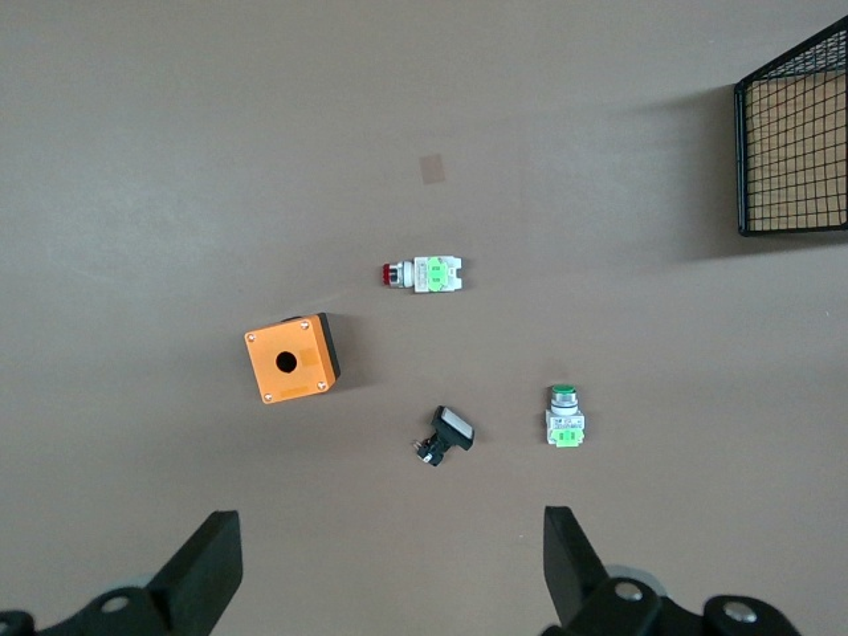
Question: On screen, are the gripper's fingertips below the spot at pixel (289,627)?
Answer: No.

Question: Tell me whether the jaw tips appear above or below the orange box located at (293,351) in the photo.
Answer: The jaw tips appear below the orange box located at (293,351) in the photo.

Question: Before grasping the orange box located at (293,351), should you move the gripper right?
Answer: No.

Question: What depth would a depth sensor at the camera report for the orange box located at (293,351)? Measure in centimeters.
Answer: Roughly 52 cm from the viewpoint.

